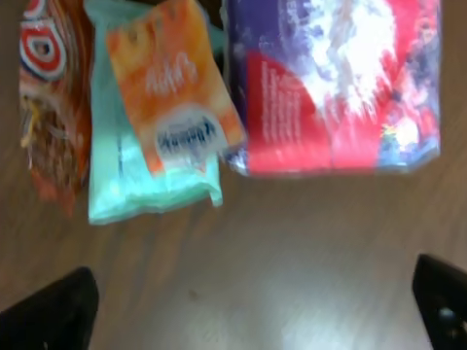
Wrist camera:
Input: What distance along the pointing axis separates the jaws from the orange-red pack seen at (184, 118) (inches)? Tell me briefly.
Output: 3.0 inches.
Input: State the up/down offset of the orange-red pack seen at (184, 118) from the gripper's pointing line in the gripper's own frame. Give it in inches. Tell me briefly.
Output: Target offset 1.3 inches up.
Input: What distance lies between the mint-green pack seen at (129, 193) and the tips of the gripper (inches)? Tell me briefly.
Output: Approximately 4.3 inches.
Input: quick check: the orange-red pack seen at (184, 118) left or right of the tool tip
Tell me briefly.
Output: Left, that's it.
